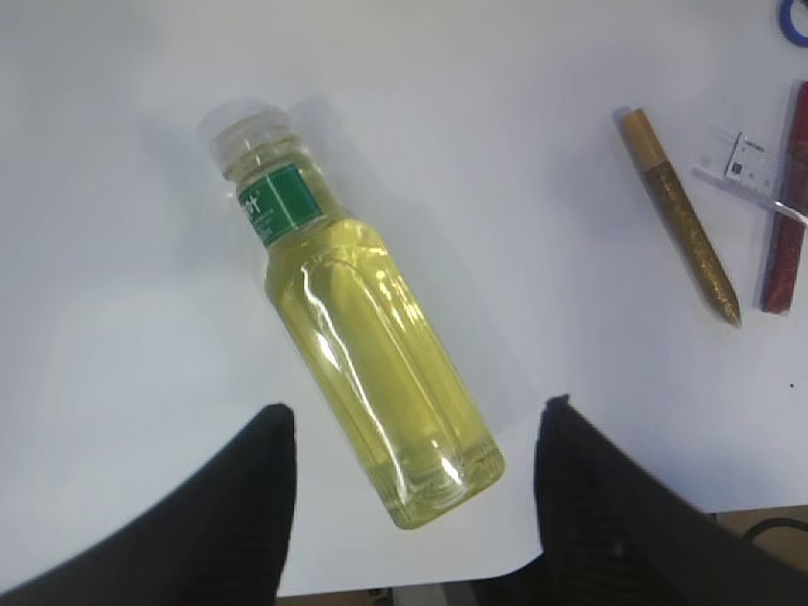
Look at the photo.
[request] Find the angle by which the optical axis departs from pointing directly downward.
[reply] 4 degrees
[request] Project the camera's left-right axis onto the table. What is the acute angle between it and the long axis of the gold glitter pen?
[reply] 63 degrees
